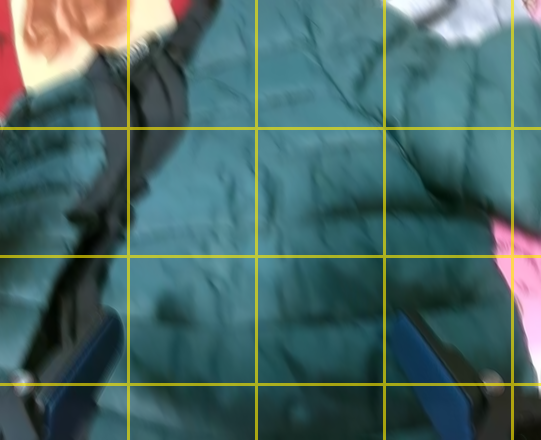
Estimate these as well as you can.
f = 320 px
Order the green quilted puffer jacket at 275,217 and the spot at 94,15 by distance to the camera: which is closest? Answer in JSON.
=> {"estimate": "green quilted puffer jacket at 275,217"}
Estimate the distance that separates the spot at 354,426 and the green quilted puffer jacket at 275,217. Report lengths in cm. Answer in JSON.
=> {"estimate_cm": 10.2}
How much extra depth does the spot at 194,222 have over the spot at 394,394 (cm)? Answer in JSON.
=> {"estimate_cm": 6.5}
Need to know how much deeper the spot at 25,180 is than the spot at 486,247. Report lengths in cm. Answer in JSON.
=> {"estimate_cm": 11.2}
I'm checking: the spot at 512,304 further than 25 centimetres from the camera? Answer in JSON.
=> {"estimate": false}
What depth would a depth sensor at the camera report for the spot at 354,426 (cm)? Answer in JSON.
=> {"estimate_cm": 9.6}
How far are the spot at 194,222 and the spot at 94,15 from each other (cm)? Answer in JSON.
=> {"estimate_cm": 35.5}
